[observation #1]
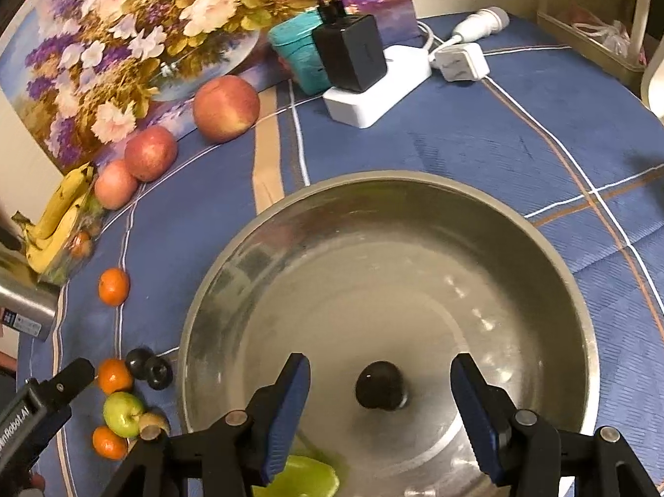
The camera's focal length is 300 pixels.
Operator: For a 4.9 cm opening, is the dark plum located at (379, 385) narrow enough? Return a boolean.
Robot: True
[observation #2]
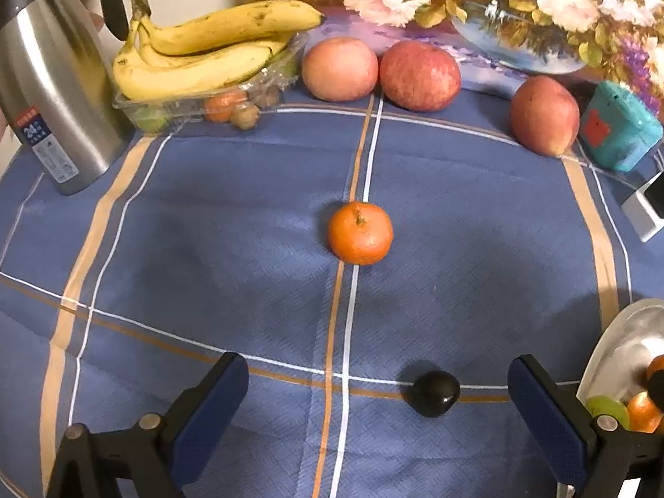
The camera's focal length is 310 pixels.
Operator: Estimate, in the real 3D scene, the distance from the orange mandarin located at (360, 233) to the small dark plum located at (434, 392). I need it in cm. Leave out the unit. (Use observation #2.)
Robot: 9.6
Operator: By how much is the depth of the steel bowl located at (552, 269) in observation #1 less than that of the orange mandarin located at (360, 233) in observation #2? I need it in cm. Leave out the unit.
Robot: 4.6
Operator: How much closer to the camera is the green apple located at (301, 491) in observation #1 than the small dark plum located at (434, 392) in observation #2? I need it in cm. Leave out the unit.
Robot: 3.0
